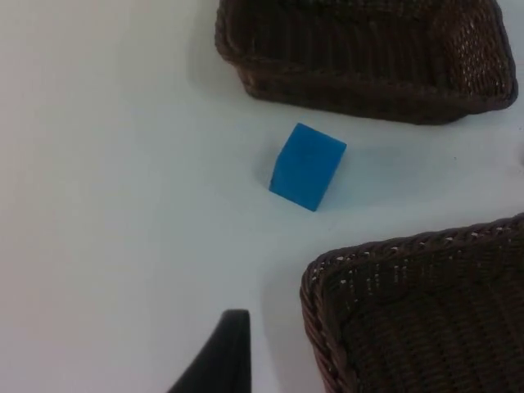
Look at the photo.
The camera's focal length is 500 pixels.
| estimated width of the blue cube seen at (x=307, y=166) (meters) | 0.049 |
